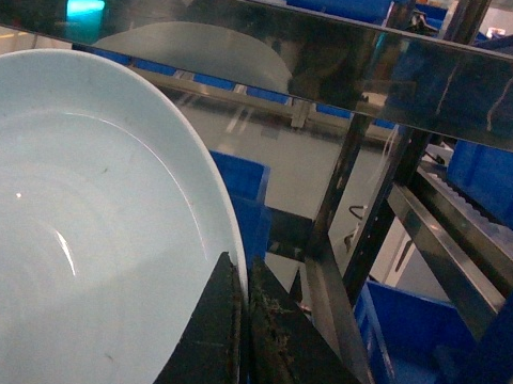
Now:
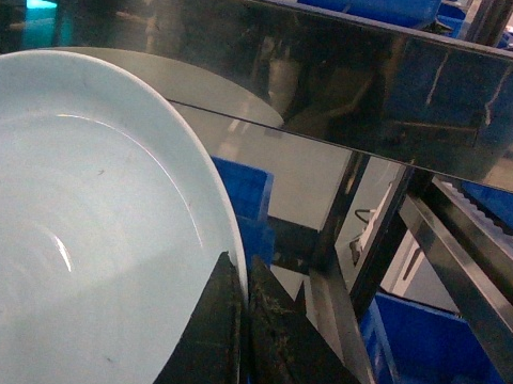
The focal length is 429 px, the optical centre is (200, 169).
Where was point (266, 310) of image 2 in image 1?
on the gripper
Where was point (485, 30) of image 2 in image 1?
[463, 30]
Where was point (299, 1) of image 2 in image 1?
[288, 3]
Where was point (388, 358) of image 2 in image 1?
[379, 339]
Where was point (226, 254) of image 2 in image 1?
on the gripper
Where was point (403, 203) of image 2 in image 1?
[391, 191]
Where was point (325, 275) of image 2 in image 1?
[319, 261]
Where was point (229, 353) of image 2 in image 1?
on the gripper
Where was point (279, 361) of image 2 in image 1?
on the gripper
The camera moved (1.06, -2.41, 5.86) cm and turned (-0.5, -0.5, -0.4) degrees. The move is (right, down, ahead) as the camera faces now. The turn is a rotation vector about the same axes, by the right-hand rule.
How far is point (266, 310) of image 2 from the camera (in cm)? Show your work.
In image 1: it moves with the camera, so can't triangulate
Estimated depth ≈ 7.8 cm
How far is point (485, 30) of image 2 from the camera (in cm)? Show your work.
In image 1: (463, 30)
Lens distortion: small
With the camera's turn undone = (463, 30) rotated by (0.5, 0.5, 0.4) degrees = (470, 27)
Shift in x = 470 - 485 = -15 px
Pixels from centre = 470 - 200 = 270 px
Depth = (focal length · move right - pixels from centre · move ahead) / shift = (429 · 1.06 - 270 · 5.86) / (-15) = (454.74 - 1582.2) / (-15) = -1127.46 / (-15) = 75.2 cm
